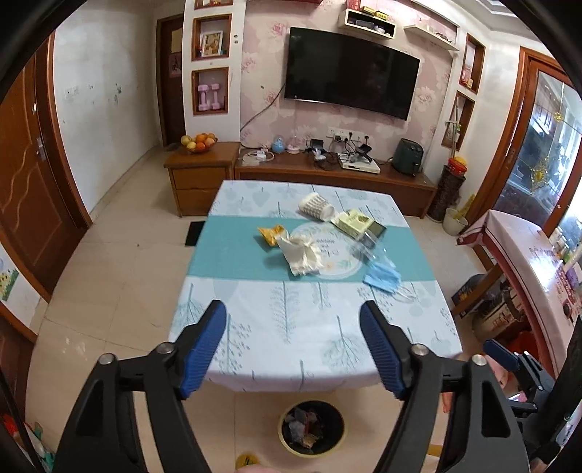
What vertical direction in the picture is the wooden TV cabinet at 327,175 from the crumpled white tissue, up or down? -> up
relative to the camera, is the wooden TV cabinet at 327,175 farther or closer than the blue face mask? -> farther
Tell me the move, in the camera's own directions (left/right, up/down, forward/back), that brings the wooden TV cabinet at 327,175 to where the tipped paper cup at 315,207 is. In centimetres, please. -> 20.5 centimeters to the left, 41.4 centimeters down, 94.9 centimeters back
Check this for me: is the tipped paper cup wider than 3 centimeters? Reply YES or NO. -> YES
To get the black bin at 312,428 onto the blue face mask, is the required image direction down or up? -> up
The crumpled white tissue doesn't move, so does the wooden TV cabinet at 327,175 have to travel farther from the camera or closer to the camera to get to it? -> closer
